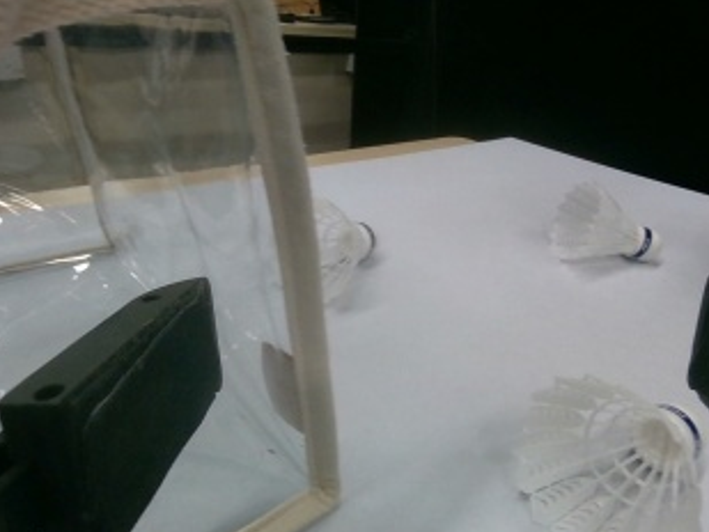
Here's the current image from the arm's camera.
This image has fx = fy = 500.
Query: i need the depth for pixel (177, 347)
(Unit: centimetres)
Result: 8.1 cm
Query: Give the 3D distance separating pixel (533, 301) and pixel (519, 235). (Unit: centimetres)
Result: 10.7 cm
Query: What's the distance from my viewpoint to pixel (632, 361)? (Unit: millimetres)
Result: 257 mm
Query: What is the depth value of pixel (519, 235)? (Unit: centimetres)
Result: 40.0 cm
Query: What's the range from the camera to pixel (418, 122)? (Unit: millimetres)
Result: 1219 mm
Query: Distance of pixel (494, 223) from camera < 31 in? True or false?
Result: True
